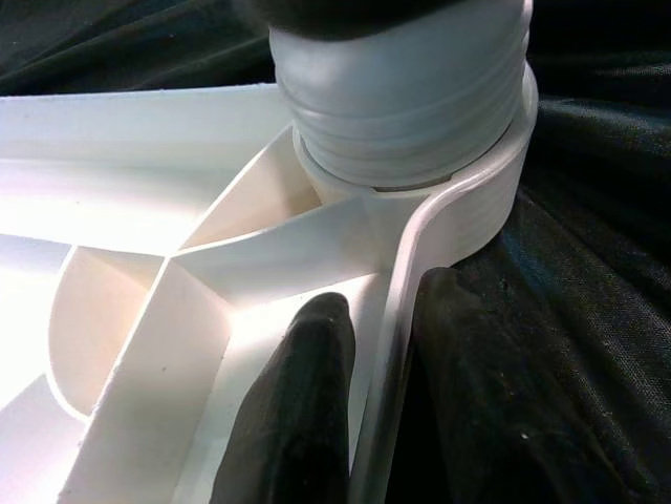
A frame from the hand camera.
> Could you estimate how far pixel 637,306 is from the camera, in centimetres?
10.3
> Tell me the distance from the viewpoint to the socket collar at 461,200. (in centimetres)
9.6
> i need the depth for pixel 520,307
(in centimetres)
11.3
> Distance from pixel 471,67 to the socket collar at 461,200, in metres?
0.030
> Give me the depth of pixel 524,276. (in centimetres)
11.6
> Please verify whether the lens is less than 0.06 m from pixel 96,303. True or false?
False
